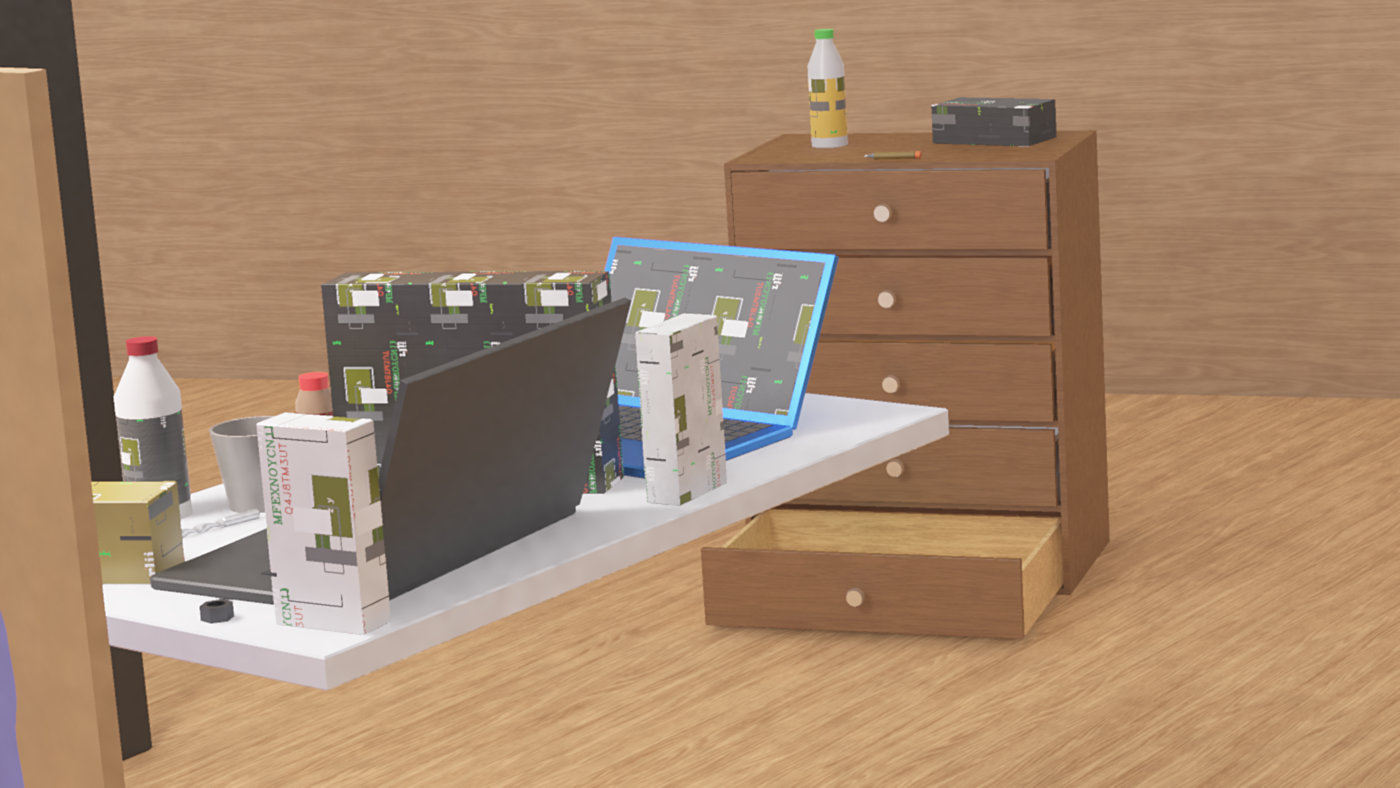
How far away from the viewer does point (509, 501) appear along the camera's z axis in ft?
8.910

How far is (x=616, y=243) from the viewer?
10.800ft

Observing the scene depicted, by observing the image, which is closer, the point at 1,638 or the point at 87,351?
the point at 1,638

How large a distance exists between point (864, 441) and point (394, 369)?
1.592 feet

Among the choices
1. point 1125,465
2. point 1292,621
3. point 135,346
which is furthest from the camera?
point 1125,465

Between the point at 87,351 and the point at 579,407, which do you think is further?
the point at 87,351

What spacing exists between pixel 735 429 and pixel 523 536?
381 millimetres

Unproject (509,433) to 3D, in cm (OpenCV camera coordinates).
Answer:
(-16.9, 3.5, 266.2)

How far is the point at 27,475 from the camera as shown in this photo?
2237 mm

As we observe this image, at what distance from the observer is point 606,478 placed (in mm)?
2910

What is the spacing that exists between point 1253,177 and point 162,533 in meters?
3.426

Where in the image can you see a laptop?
(464, 459)

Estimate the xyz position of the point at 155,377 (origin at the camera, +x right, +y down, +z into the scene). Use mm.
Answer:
(-524, -16, 2883)

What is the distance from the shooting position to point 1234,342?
5.805 m

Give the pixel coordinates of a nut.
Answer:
(216, 611)

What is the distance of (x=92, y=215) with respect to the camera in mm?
4009

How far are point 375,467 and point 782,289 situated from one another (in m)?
0.747

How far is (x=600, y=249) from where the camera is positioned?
243.92 inches

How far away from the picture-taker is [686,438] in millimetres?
2846
